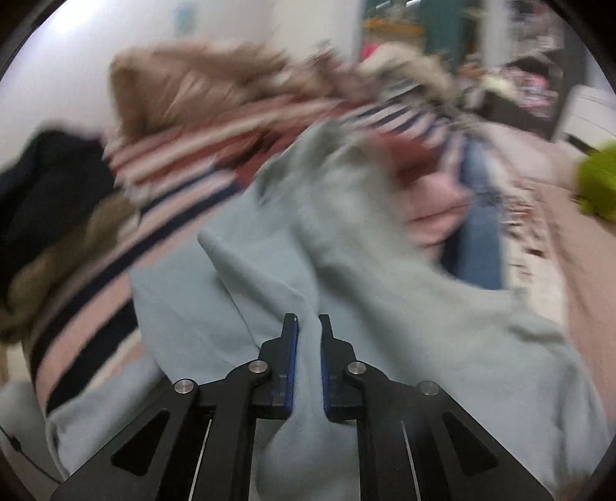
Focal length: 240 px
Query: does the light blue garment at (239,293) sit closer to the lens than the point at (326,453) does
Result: no
